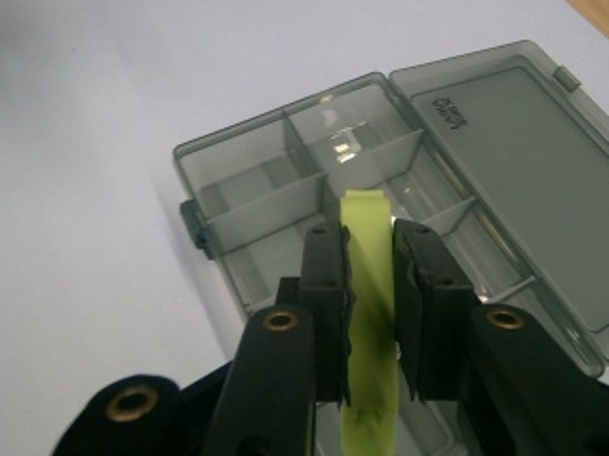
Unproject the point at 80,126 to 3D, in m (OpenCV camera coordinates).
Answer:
(-0.147, -0.067, 0.281)

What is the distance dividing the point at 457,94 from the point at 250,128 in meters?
0.144

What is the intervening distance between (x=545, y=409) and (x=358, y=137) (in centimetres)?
23.7

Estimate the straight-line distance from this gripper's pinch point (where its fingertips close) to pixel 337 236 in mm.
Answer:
26

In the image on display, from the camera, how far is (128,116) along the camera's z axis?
28.4 cm

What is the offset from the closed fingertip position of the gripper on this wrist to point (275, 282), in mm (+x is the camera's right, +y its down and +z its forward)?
(-32, 24, 121)

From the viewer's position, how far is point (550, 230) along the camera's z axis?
9.34 inches

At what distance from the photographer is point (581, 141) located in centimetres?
26.5

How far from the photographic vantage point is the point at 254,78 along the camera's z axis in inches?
11.70

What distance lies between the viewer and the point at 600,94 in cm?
28.8

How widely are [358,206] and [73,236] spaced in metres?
0.215

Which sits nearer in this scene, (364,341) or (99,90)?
(364,341)

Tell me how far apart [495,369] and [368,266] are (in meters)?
0.036

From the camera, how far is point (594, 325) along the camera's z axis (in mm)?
211

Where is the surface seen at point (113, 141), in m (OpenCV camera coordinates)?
(-0.123, -0.056, 0.275)

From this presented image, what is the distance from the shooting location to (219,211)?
251mm

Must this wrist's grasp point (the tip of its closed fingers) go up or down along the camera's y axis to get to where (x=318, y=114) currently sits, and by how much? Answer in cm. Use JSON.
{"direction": "up", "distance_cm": 7.4}

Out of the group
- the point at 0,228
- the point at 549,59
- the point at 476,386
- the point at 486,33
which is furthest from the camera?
the point at 486,33

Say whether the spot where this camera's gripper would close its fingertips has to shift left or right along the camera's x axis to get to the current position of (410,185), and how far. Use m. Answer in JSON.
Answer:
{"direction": "right", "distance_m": 0.050}

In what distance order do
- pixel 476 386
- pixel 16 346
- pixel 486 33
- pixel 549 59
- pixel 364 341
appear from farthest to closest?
pixel 486 33 > pixel 549 59 > pixel 16 346 > pixel 364 341 > pixel 476 386

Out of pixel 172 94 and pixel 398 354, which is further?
pixel 172 94

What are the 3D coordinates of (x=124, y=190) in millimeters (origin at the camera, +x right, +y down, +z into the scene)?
(-109, -23, 260)

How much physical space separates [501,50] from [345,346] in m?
0.297

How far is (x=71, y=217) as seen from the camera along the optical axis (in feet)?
0.829

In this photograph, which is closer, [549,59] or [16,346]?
[16,346]

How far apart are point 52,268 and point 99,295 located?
1.31 inches

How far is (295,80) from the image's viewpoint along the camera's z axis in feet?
0.970
